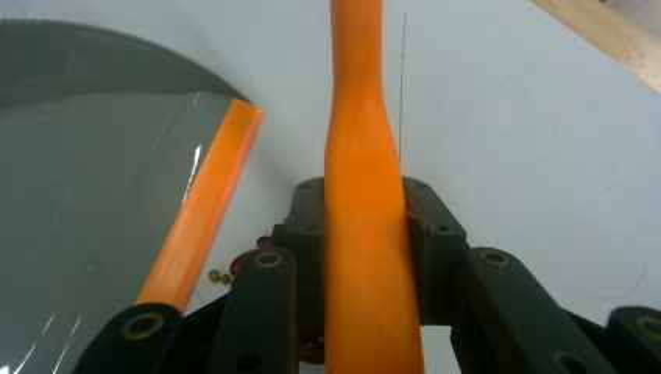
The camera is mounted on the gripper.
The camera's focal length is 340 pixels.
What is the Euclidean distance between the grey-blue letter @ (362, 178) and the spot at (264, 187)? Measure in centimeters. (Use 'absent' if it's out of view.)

absent

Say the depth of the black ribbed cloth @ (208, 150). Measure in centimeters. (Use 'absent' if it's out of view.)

absent

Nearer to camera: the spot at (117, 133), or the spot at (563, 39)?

The spot at (117, 133) is in front.

